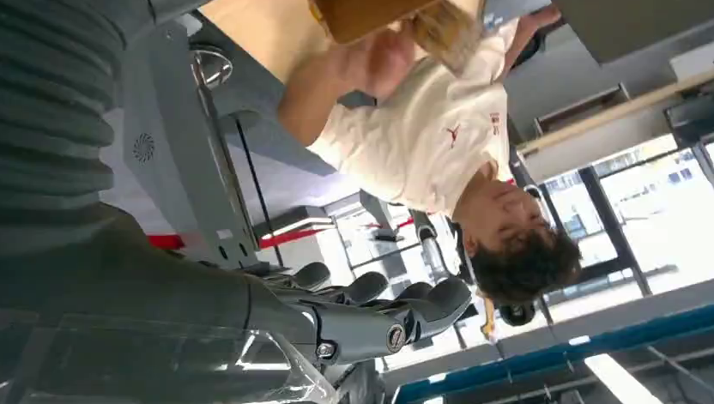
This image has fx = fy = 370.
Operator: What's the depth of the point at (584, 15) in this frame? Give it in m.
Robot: 0.390 m.
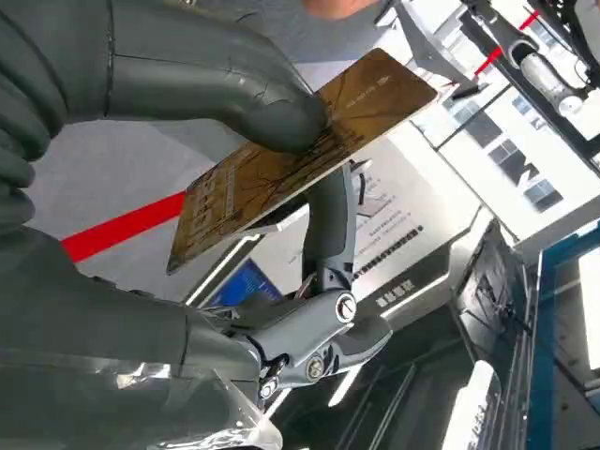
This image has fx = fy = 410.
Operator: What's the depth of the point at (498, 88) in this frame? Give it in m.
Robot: 4.721 m.
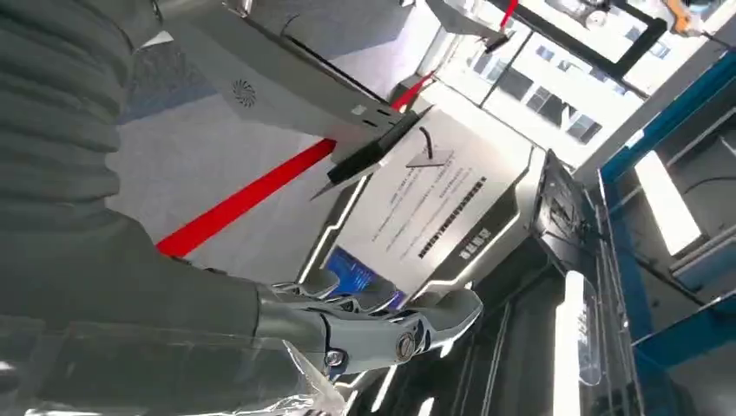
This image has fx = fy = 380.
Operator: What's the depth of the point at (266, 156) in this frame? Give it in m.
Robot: 2.958 m.
